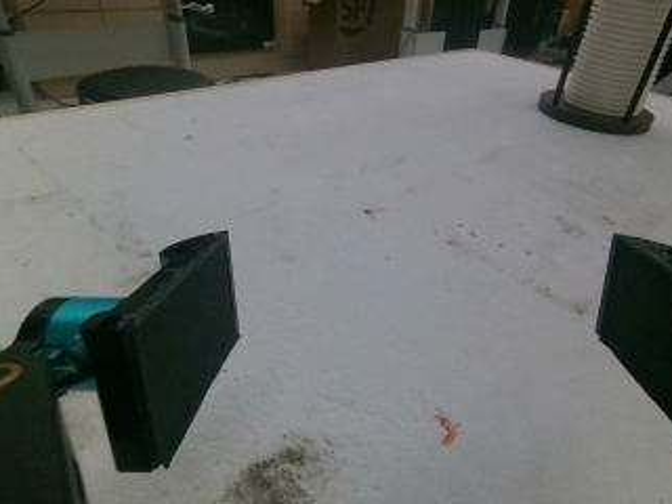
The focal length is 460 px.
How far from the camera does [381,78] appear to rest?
495mm

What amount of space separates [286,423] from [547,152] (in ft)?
0.992

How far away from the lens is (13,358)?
0.229ft

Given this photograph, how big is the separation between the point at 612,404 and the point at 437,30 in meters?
2.329

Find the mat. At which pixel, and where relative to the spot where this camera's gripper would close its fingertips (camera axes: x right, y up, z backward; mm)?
[278,477], offset (-36, -57, -19)

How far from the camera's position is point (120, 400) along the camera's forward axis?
0.069 metres

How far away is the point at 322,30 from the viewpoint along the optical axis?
7.771 feet

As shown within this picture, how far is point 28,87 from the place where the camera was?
1507 millimetres

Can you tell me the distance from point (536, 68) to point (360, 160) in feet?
1.403

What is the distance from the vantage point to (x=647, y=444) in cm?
14.0

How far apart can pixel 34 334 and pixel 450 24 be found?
158.8cm

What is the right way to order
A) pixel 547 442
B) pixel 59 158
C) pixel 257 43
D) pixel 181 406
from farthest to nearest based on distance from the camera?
pixel 257 43, pixel 59 158, pixel 547 442, pixel 181 406

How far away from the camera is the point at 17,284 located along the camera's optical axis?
19.6 centimetres

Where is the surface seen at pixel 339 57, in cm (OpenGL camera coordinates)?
(2.0, 99.7, -234.1)

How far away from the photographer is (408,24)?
222.0 cm

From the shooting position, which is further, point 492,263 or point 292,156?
point 292,156

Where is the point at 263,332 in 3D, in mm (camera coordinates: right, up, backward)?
(-27, -31, -178)

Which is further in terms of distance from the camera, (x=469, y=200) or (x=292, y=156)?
(x=292, y=156)
